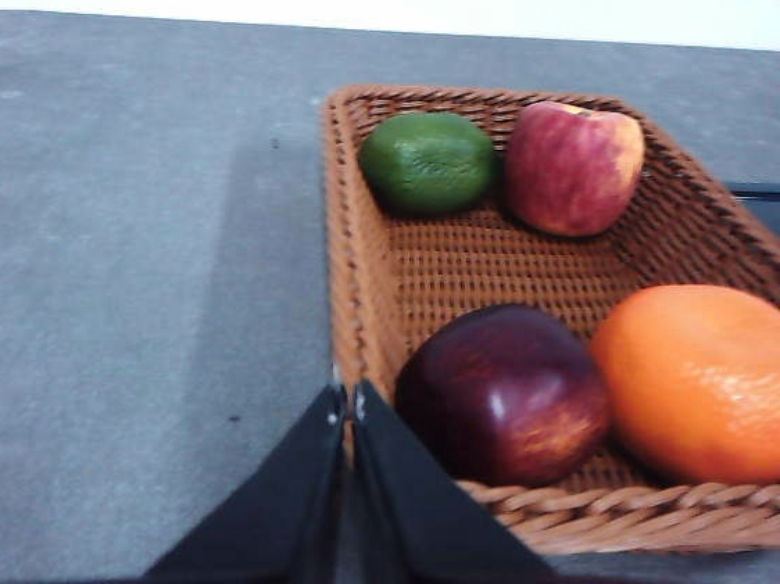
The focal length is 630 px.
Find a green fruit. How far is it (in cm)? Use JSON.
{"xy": [429, 162], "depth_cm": 33.6}
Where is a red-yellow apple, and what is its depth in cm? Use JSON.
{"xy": [571, 168], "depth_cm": 32.2}
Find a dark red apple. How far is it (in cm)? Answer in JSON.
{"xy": [503, 396], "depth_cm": 19.0}
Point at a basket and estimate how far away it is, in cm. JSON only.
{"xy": [358, 250], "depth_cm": 24.4}
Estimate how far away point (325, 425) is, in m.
0.106
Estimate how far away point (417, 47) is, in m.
0.662
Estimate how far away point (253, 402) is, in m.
0.262
